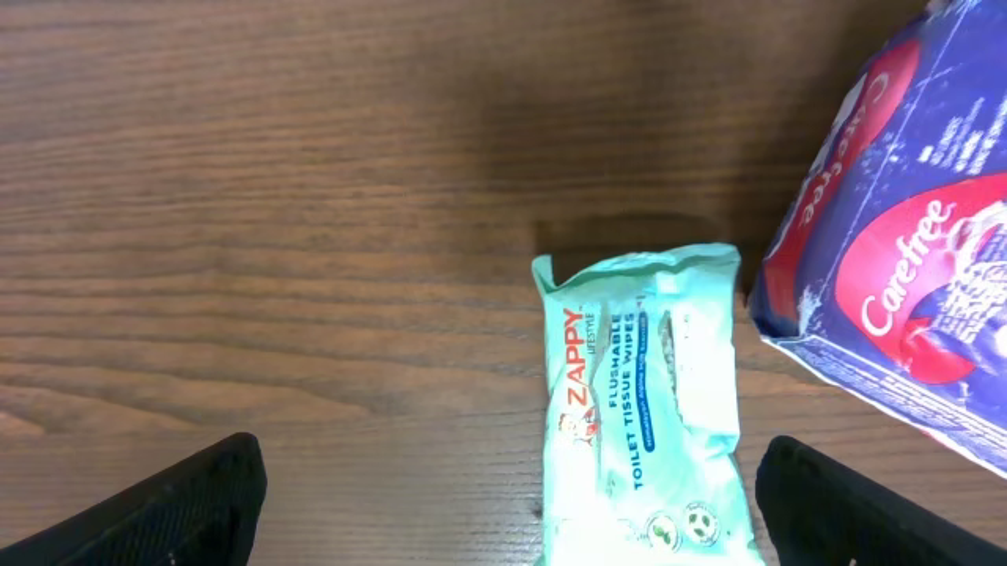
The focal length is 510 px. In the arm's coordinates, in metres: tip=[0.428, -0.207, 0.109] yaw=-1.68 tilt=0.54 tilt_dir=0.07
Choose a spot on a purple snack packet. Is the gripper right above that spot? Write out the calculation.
Purple snack packet: pixel (878, 296)
Spot straight below the gripper: (534, 385)
Error right in the image ≈ 0.101 m
Error up in the image ≈ 0.035 m
Image right, in the arm's axes = (cos(yaw), sin(yaw)) = (cos(-1.68), sin(-1.68)) = (-0.109, -0.994)
Image up, in the arm's axes = (-sin(yaw), cos(yaw)) = (0.994, -0.109)
Move = error right * image right + error up * image up = 0.101 * (-0.109, -0.994) + 0.035 * (0.994, -0.109) = (0.024, -0.104) m
Goal = tip + move = (0.428, -0.207) + (0.024, -0.104) = (0.452, -0.311) m
Length of the move = sqrt(0.024^2 + (-0.104)^2) = 0.107 m
Lined up (within 0.02 m)? 0.107 >= 0.02, so no
